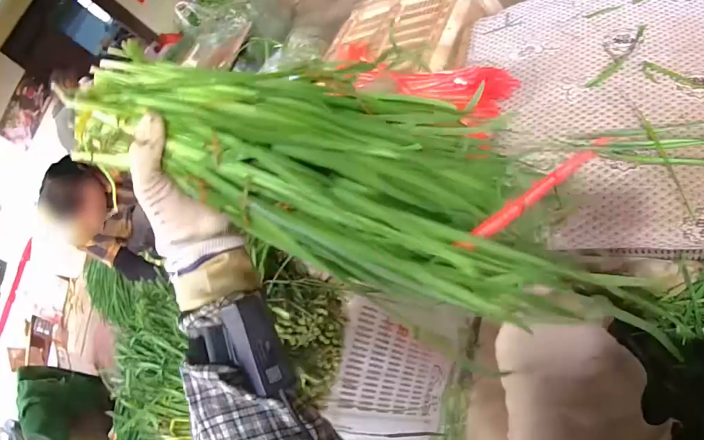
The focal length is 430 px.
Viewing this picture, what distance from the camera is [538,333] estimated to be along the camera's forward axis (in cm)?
38.7

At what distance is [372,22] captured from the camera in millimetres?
980

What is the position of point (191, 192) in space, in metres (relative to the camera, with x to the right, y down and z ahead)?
(-0.121, -0.022, 0.305)

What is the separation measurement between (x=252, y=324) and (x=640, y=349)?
636 mm

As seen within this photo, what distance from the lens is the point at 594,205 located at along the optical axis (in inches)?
17.46

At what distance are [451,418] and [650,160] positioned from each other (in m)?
0.66

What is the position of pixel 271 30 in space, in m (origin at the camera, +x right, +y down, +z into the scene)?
(-0.470, -0.962, 2.055)

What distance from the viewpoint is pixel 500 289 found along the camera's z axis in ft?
1.05

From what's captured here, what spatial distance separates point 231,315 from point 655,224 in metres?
0.43

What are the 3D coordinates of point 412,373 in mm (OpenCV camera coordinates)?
(105, 287, 763)

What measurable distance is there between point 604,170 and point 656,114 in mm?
111

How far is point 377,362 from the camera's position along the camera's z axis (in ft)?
2.28

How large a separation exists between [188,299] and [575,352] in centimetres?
36.3

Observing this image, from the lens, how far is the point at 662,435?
0.37 metres

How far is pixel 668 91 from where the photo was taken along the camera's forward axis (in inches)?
17.06

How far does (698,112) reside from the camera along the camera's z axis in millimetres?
393

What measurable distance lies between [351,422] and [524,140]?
1.685 feet

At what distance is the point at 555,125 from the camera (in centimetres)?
52.5
